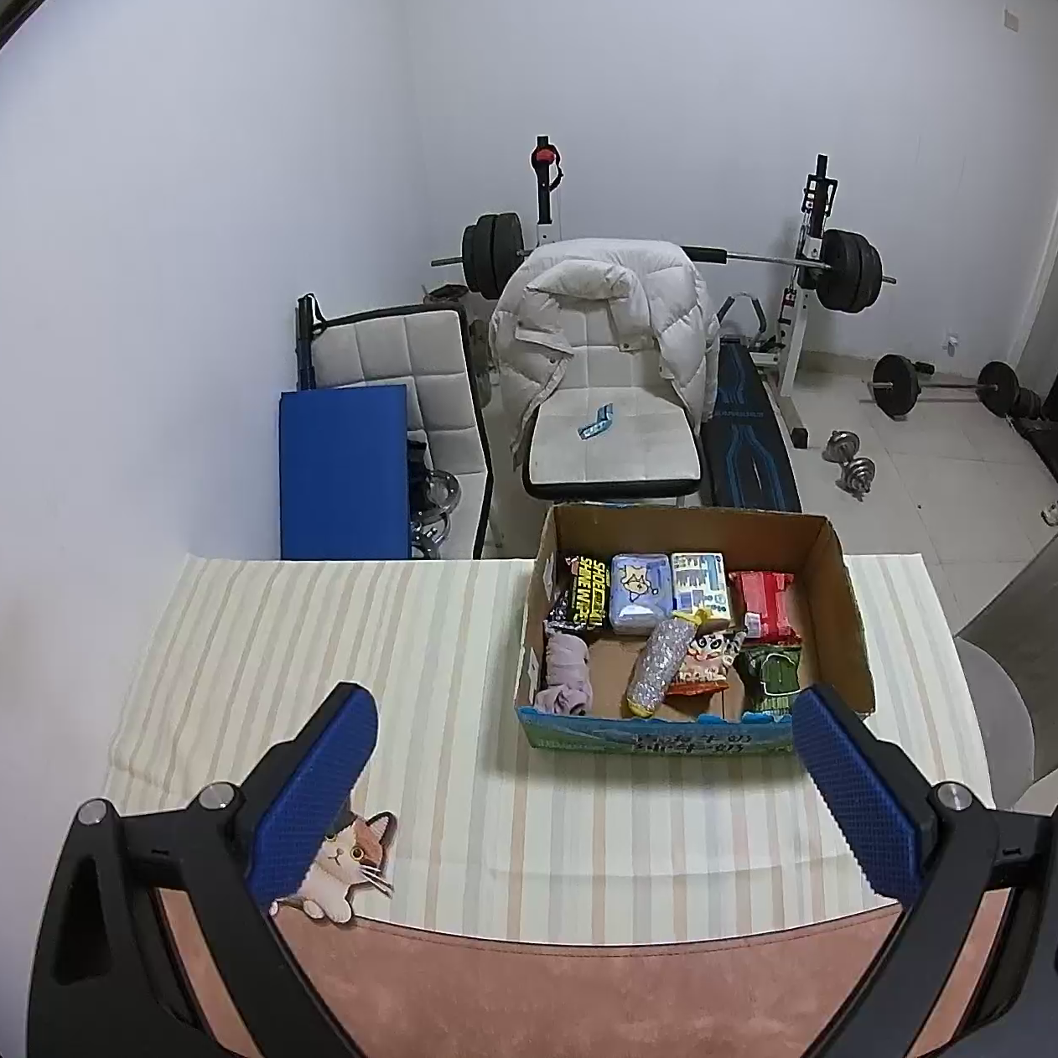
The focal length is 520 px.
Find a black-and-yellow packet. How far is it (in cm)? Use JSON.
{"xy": [581, 604], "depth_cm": 57.9}
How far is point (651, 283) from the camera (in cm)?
121.9
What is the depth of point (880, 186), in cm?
154.5
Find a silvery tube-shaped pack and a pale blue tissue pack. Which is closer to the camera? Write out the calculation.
Silvery tube-shaped pack: at (656, 665), depth ~ 52.3 cm
Pale blue tissue pack: at (640, 593), depth ~ 59.5 cm
Compare the depths: 52.3 < 59.5
Answer: silvery tube-shaped pack
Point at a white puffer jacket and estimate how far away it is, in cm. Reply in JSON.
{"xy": [597, 278], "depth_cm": 120.4}
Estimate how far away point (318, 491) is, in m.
0.975
